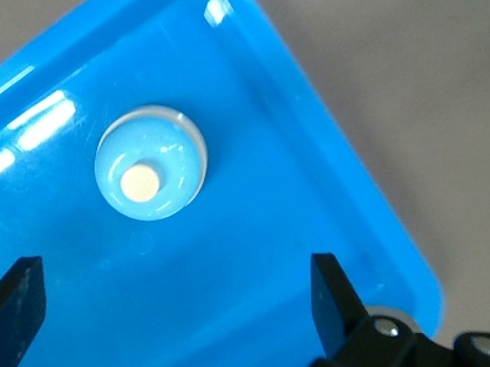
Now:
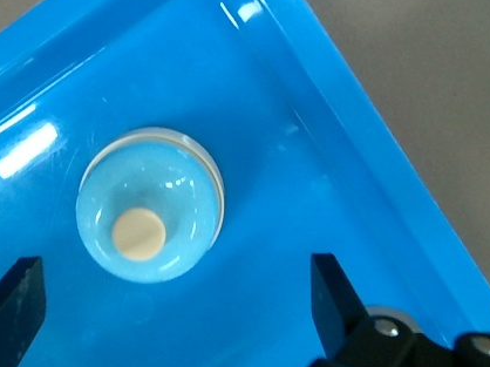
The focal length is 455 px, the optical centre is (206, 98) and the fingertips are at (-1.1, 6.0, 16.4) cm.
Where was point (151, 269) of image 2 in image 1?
[150, 209]
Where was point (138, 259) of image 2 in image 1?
[140, 201]
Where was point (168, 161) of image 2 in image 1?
[163, 131]
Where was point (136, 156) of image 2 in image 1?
[139, 128]
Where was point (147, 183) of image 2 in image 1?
[147, 148]
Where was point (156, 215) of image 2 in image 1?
[153, 170]
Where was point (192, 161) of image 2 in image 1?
[181, 132]
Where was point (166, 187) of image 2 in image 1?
[161, 151]
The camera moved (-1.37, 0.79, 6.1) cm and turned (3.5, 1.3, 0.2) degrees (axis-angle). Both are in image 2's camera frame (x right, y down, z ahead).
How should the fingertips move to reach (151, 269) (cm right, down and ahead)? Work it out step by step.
Match in image 1: (150, 209)
Lens distortion: small
Corrected for the turn = (150, 209) rotated by (-3.5, -1.3, -0.2) degrees = (139, 240)
Disparity in y = 240 - 269 = -29 px
Pixels from centre = 240 - 98 = 142 px
Depth = (focal length * move down - pixels from centre * move ahead) / disparity = (455 * 0.79 - 142 * 6.1) / (-29) = (359.45 - 866.2) / (-29) = -506.75 / (-29) = 17.5 cm
Right of the camera = (x - centre x) * depth / focal length = (151 - 206) * 17.5 / 455 = -2.1 cm
Down from the camera = (y - centre y) * depth / focal length = (269 - 98) * 17.5 / 455 = 6.6 cm
From the fingertips = (right, down, depth) - fingertips = (-2.1, 6.6, 17.5) - (-1.1, 6.0, 16.4) = (-1.0, 0.6, 1.1) cm
Would the fingertips close on that exact spot? maybe
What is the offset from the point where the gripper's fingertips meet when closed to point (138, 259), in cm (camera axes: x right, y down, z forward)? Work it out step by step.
Match in image 1: (140, 201)
Lens distortion: small
Corrected for the turn = (140, 201) rotated by (-3.5, -1.3, -0.2) degrees = (129, 231)
Disparity in y = 231 - 259 = -28 px
Pixels from centre = 231 - 98 = 133 px
Depth = (focal length * move down - pixels from centre * move ahead) / disparity = (455 * 0.79 - 133 * 6.1) / (-28) = (359.45 - 811.3) / (-28) = -451.85 / (-28) = 16.1 cm
Right of the camera = (x - centre x) * depth / focal length = (138 - 206) * 16.1 / 455 = -2.4 cm
Down from the camera = (y - centre y) * depth / focal length = (259 - 98) * 16.1 / 455 = 5.7 cm
From the fingertips = (right, down, depth) - fingertips = (-2.4, 5.7, 16.1) - (-1.1, 6.0, 16.4) = (-1.3, -0.3, -0.3) cm
Would the fingertips close on that exact spot? yes
